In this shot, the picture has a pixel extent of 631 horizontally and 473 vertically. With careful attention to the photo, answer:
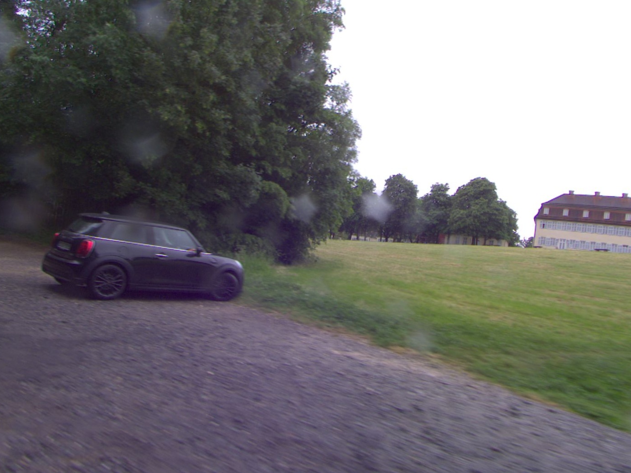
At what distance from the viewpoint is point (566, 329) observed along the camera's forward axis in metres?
9.83

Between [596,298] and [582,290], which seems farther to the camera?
[582,290]

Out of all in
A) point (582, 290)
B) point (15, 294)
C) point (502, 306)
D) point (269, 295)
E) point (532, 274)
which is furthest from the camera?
point (532, 274)

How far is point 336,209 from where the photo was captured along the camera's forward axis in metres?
19.3

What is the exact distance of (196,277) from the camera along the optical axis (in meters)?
9.00

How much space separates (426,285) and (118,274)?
1033 cm

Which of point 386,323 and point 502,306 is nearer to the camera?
point 386,323

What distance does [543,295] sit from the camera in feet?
51.4

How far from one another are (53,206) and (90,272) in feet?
46.0

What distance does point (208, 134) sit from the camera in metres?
13.9

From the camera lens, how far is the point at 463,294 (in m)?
13.8

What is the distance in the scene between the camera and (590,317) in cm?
1149

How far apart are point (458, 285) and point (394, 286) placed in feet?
9.91

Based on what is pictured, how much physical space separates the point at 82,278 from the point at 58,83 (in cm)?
809

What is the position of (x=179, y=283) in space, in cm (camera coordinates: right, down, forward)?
(-258, 86, 870)

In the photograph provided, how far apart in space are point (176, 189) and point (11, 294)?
7.67m

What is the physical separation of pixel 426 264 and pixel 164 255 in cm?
2000

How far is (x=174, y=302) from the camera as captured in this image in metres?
8.86

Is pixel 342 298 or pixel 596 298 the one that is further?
pixel 596 298

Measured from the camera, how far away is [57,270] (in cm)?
775

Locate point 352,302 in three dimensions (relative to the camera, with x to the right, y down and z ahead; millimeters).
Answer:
(833, 1405, 9873)

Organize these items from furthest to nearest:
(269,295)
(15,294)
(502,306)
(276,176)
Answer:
(276,176) → (502,306) → (269,295) → (15,294)

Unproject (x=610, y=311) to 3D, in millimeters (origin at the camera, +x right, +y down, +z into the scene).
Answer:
(8558, 2098, 12682)
